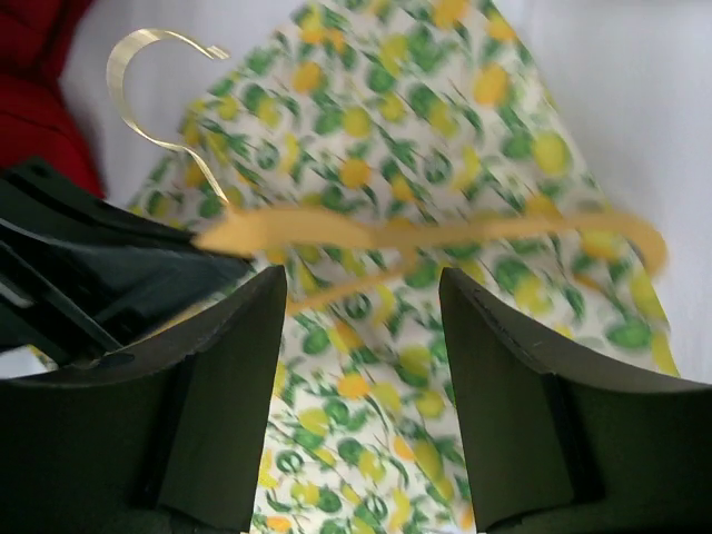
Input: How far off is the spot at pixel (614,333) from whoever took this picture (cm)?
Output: The spot at pixel (614,333) has a depth from the camera of 24.3cm.
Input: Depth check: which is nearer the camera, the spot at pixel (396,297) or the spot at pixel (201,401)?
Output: Between the spot at pixel (396,297) and the spot at pixel (201,401), the lens is nearest to the spot at pixel (201,401).
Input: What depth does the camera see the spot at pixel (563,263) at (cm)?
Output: By my estimate, the spot at pixel (563,263) is 25.9cm from the camera.
